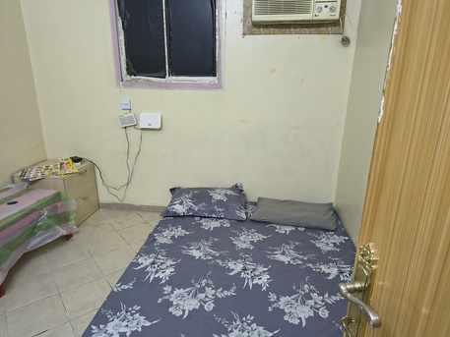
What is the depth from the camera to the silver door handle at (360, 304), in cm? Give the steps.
Edge pixels: (339, 283), (380, 325)
Actual span across the view: about 13.6 cm
Span in the image = sqrt((380 - 339)^2 + (325 - 283)^2) = 59 px
Focal length: about 310 px
Depth = focal length * actual span / span in the image = 310 * 13.6 / 59 = 71.5 cm
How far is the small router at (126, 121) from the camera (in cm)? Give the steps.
Edge pixels: (119, 122), (136, 118)
Actual span across the view: about 16.5 cm
Span in the image = sqrt((136 - 119)^2 + (122 - 118)^2) = 17 px
Depth = focal length * actual span / span in the image = 310 * 16.5 / 17 = 300.9 cm
